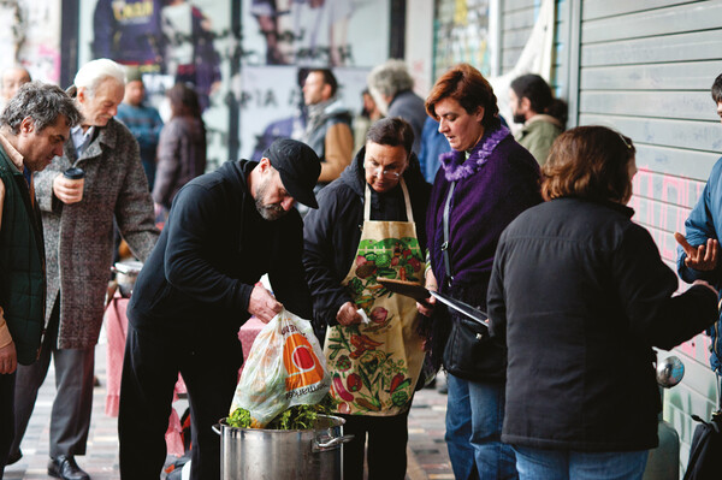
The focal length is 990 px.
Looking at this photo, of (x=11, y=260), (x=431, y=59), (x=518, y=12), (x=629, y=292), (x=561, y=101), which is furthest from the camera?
(x=431, y=59)

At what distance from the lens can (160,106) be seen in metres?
12.9

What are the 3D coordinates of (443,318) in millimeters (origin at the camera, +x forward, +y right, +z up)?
(4332, 362, -343)

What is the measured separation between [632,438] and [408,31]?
10916mm

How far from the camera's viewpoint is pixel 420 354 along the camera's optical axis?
15.1 ft

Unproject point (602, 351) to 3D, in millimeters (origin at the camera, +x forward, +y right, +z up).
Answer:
(2943, 720, -334)

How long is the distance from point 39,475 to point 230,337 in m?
1.80

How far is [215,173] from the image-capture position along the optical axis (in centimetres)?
395

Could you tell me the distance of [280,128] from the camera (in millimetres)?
13312

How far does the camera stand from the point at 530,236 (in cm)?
307

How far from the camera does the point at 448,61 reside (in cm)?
1240

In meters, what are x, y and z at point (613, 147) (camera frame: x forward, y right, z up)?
(3.02, 0.77, 0.28)

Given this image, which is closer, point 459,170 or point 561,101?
point 459,170

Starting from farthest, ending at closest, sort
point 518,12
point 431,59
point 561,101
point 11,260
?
point 431,59 > point 518,12 > point 561,101 > point 11,260

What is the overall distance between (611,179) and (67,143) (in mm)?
3151

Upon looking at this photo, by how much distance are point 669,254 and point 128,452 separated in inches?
113

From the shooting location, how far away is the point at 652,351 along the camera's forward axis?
3.06 m

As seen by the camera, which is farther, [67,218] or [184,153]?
[184,153]

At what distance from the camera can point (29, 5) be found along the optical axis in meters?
12.7

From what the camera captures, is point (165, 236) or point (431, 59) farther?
point (431, 59)

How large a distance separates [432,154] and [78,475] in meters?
3.74

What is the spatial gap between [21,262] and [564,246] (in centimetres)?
210

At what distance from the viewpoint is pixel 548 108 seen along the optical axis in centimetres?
676
